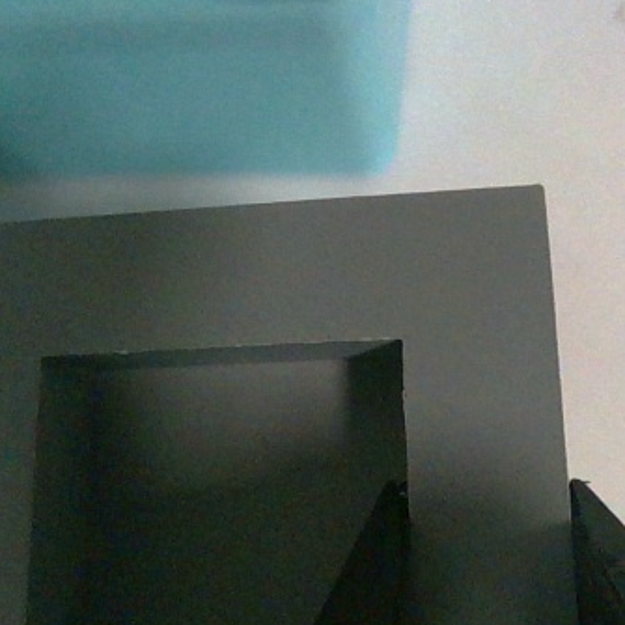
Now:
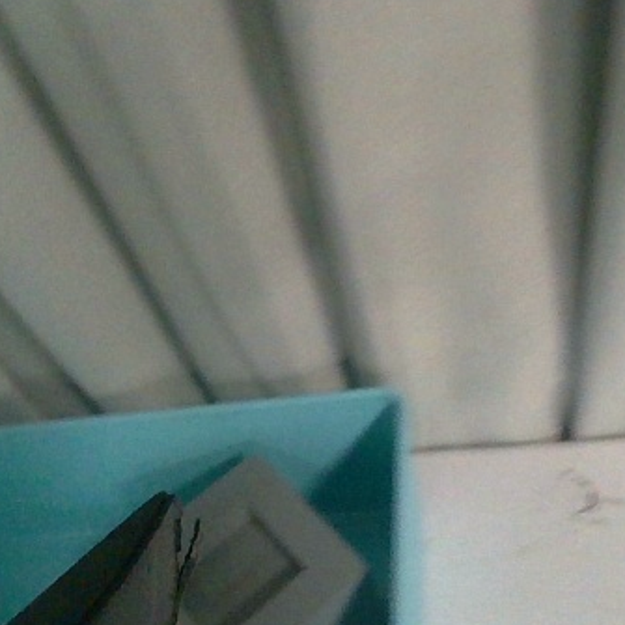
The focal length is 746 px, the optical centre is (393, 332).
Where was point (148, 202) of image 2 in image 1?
out of view
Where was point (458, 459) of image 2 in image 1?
out of view
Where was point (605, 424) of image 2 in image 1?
out of view
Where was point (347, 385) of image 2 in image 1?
out of view
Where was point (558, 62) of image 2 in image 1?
out of view
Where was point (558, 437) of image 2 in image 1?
out of view
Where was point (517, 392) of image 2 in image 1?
out of view
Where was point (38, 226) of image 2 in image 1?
out of view
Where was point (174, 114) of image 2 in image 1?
out of view
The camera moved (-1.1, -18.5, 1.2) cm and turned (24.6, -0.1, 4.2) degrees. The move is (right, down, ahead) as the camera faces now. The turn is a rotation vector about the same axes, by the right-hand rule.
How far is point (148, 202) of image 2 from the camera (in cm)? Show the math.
In image 1: out of view, so can't triangulate
Estimated depth ≈ 30.1 cm
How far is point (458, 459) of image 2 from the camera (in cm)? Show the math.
In image 1: out of view, so can't triangulate
Estimated depth ≈ 46.7 cm
